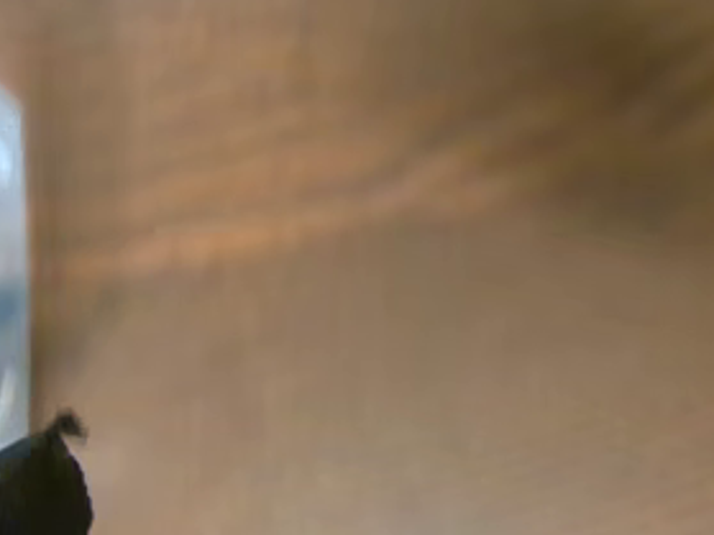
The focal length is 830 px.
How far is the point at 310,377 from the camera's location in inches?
13.40

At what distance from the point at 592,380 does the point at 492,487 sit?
55 mm

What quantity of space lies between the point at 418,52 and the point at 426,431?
0.16 m

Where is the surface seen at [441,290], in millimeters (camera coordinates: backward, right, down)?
(-336, 35, 9)

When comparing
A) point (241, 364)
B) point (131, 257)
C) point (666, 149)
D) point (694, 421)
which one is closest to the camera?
point (694, 421)

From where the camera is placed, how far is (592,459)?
1.009ft

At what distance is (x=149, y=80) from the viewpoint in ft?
1.28

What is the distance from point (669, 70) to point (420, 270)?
0.443 feet

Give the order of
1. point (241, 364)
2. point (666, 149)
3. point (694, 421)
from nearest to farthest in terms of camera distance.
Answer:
point (694, 421), point (666, 149), point (241, 364)

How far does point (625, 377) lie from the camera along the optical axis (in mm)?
311

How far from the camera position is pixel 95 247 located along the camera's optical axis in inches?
14.82

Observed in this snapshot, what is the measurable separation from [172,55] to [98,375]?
146mm

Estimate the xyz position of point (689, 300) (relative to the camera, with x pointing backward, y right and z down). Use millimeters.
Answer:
(-311, 129, 13)

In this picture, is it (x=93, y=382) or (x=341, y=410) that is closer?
(x=341, y=410)

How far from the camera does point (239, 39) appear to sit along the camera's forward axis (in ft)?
1.26

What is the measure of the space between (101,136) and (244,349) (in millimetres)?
122

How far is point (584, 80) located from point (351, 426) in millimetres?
172

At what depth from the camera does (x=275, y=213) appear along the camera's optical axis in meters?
0.36

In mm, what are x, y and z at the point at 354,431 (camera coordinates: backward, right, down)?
(-332, 0, 63)

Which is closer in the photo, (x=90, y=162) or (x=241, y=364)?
(x=241, y=364)

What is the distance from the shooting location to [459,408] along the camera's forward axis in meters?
0.32

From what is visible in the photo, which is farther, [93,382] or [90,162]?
[90,162]

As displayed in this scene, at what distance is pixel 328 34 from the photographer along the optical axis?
37.4 centimetres
